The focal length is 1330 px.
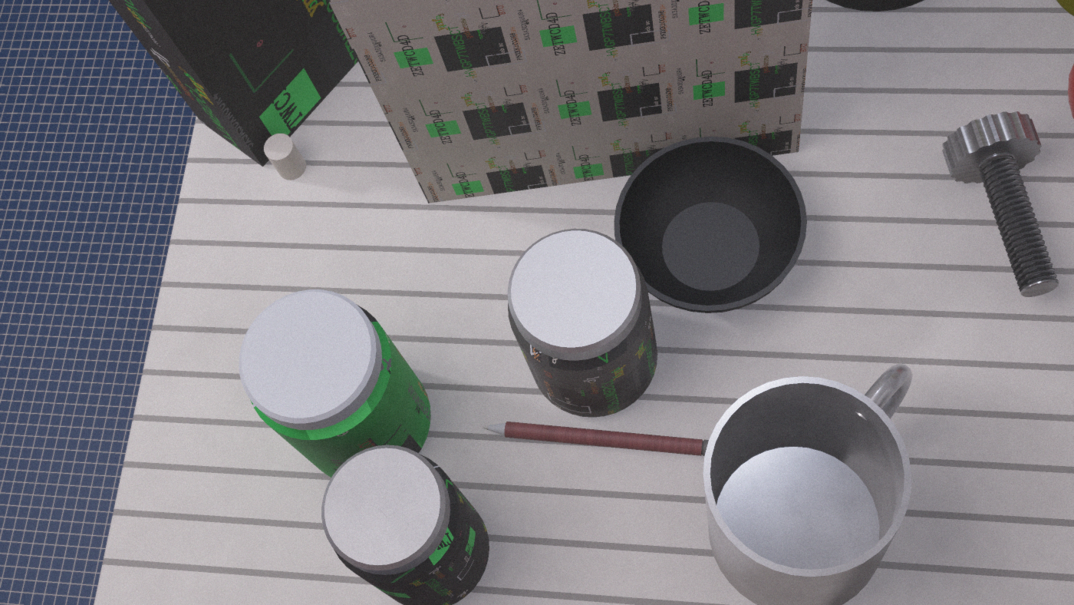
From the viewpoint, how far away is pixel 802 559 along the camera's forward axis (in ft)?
2.18

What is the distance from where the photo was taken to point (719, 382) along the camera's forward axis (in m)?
0.71

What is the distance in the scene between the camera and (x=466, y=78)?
2.135 feet

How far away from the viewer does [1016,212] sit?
688 mm

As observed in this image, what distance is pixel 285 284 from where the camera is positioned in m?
0.77

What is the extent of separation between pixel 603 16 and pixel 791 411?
0.670ft

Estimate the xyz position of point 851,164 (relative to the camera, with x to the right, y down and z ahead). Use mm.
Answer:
(176, -77, 745)

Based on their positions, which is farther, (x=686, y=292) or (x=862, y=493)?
(x=686, y=292)

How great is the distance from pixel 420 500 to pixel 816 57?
14.22 inches

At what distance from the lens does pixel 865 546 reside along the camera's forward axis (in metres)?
0.66

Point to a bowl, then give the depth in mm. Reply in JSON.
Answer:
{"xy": [711, 223], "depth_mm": 739}

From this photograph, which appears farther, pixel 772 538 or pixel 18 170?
pixel 18 170

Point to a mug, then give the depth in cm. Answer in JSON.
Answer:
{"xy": [807, 487], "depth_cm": 67.8}

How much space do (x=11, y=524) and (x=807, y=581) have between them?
1.34 m

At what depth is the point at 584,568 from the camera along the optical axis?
0.68m

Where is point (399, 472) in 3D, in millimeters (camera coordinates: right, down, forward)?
(-62, 77, 602)

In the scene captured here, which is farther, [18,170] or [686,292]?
[18,170]

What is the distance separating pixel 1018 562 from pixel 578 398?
231 mm

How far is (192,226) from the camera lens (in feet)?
2.59
